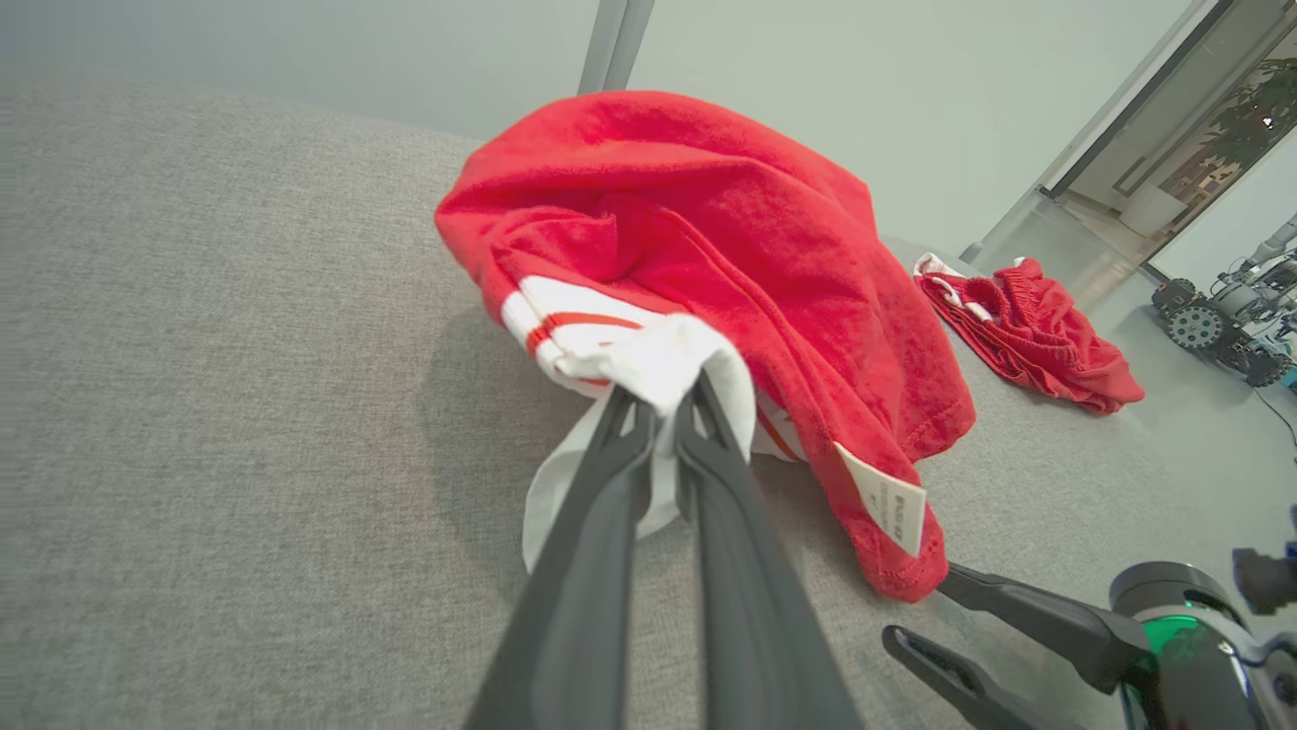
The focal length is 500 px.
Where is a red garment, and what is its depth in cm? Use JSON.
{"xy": [636, 196], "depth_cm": 15.5}
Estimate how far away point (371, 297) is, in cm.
19.2
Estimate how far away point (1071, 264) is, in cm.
257.0
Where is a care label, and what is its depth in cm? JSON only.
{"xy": [894, 500], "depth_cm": 14.4}
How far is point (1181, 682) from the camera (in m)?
0.134
